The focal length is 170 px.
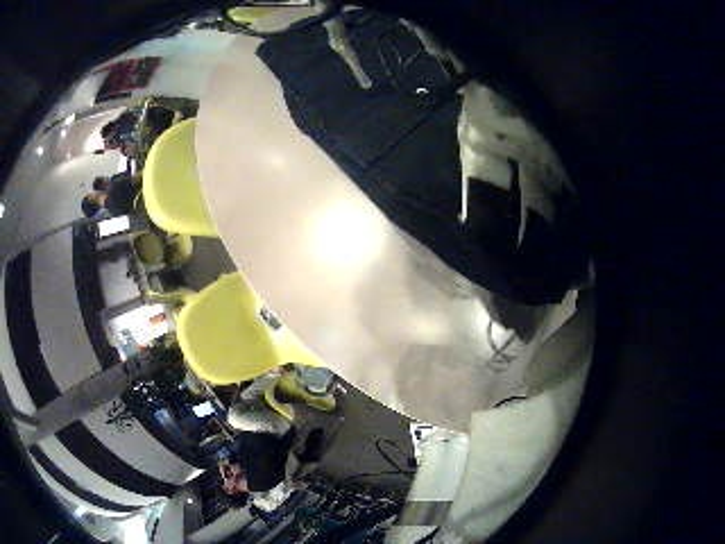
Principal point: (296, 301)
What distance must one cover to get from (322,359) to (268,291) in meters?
0.114

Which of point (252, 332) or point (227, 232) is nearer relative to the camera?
point (227, 232)

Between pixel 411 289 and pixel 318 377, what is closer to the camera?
pixel 411 289

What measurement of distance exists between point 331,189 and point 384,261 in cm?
7.6

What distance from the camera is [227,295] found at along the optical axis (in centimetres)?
71.2

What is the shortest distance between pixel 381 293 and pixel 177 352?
156.63 inches

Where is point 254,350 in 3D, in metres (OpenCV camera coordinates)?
(-0.189, 0.228, 0.766)

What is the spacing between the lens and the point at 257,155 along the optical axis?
0.517 ft

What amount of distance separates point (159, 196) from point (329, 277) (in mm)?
504

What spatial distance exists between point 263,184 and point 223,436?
4897mm

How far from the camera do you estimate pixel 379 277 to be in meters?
0.131

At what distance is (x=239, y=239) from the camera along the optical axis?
9.07 inches

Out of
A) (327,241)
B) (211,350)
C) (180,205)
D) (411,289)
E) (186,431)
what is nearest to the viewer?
(411,289)

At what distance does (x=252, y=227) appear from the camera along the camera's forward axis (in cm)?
20.5

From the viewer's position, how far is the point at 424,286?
0.110 metres

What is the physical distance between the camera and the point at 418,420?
14.3cm

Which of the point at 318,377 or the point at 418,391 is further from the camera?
the point at 318,377

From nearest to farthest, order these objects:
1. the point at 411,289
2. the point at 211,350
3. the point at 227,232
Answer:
the point at 411,289 < the point at 227,232 < the point at 211,350

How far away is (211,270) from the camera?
2123mm

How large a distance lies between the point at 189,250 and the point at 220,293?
210.4 cm

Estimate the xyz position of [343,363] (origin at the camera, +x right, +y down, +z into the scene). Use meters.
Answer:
(0.056, 0.073, 0.188)

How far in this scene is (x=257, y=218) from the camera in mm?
194

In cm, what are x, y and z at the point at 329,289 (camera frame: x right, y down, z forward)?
(3.4, -1.3, 16.6)
